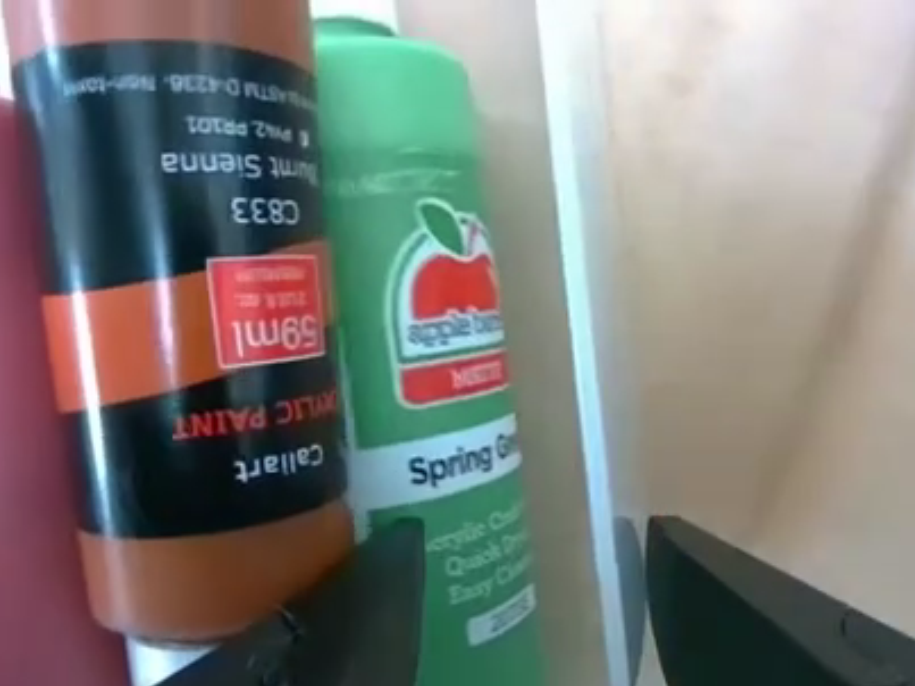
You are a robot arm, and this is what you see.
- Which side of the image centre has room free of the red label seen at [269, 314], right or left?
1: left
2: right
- 2
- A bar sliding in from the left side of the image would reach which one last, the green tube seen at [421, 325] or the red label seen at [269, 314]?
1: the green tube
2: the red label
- 1
